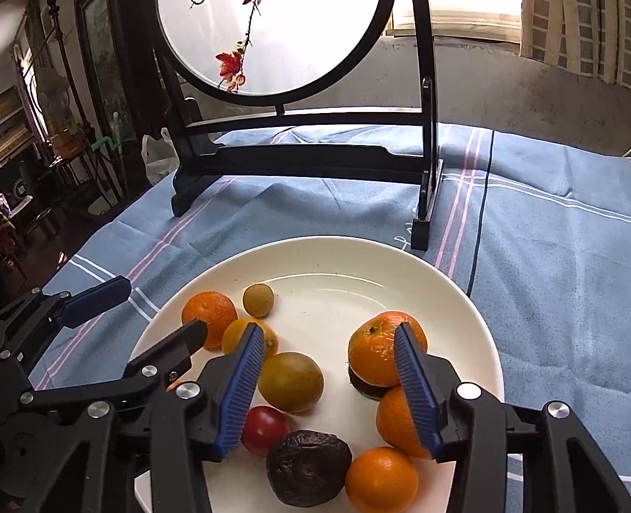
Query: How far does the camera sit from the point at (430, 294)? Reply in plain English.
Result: From the look of it, the point at (430, 294) is 21.4 centimetres from the camera.
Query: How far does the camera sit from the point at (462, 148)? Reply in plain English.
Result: From the look of it, the point at (462, 148) is 39.6 centimetres from the camera.
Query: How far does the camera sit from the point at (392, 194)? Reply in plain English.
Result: From the look of it, the point at (392, 194) is 36.3 centimetres from the camera.
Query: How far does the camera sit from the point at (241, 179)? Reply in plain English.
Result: From the look of it, the point at (241, 179) is 45.3 centimetres from the camera.
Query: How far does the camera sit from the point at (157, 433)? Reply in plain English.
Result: From the look of it, the point at (157, 433) is 6.0 centimetres from the camera.
